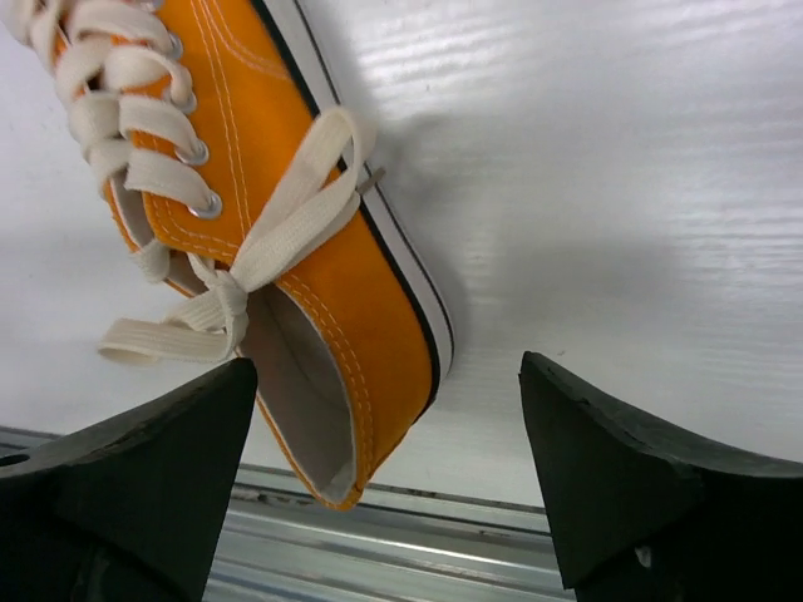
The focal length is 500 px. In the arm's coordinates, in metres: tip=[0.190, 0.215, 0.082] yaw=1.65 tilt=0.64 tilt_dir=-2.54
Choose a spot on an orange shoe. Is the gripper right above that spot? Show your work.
Orange shoe: pixel (205, 112)
Where the gripper would land: (399, 355)
Gap right in the image ≈ -0.055 m
Gap up in the image ≈ 0.074 m
Image right, in the arm's axes = (cos(yaw), sin(yaw)) = (cos(1.65), sin(1.65)) = (-0.079, 0.997)
Image up, in the arm's axes = (-sin(yaw), cos(yaw)) = (-0.997, -0.079)
Move = gap right × image right + gap up × image up = -0.055 × (-0.079, 0.997) + 0.074 × (-0.997, -0.079) = (-0.069, -0.061) m
Target = tip + move = (0.190, 0.215) + (-0.069, -0.061) = (0.121, 0.154) m
Distance to move = √((-0.069)² + (-0.061)²) = 0.092 m
Lined up (within 0.02 m)? 0.092 ≥ 0.02, so no
